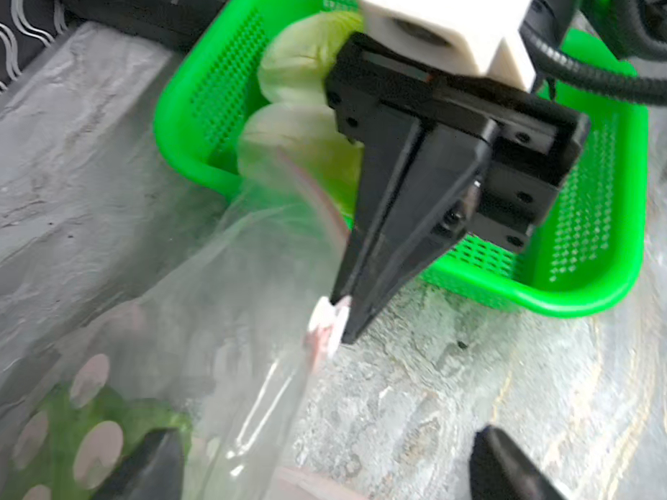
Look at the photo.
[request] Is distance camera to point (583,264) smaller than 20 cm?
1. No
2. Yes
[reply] 1. No
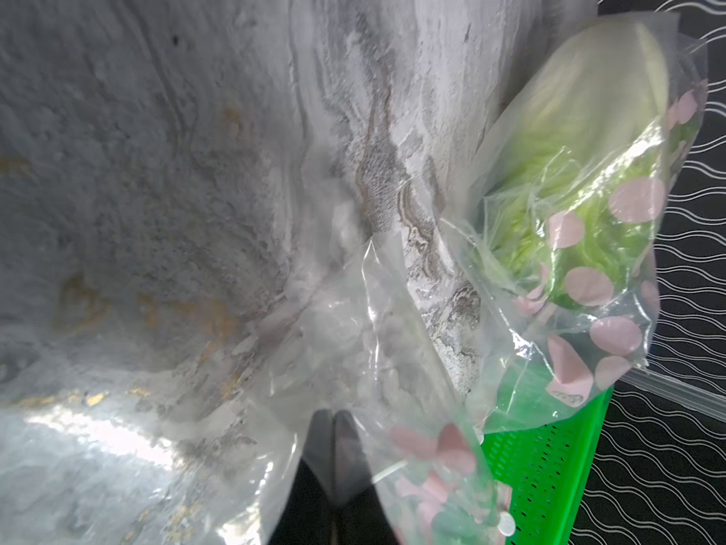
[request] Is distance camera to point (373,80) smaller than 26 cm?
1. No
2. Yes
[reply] 2. Yes
